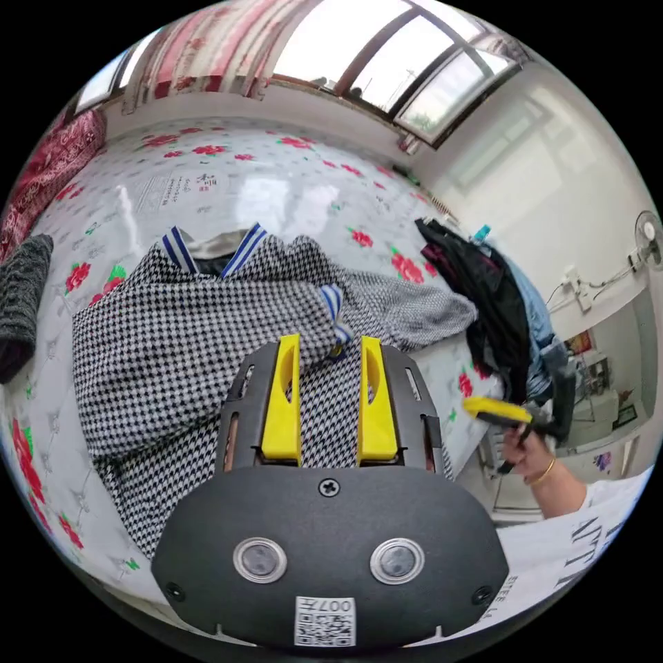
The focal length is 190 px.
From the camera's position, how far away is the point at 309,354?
29.7cm

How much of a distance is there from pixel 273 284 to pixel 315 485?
0.33 meters

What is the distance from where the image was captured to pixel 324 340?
1.004 feet

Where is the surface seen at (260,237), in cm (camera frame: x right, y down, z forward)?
(-15.4, -19.8, 34.2)

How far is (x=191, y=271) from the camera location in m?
0.28

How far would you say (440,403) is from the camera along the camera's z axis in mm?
420

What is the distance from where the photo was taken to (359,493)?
0.149 ft

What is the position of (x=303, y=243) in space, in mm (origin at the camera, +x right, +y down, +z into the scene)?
(-67, -188, 363)

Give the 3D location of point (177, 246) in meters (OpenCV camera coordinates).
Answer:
(-0.269, -0.151, 0.241)

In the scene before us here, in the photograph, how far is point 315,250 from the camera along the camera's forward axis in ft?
1.24

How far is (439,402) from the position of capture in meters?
0.42

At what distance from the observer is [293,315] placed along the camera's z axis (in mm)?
309

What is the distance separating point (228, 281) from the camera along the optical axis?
0.953 feet
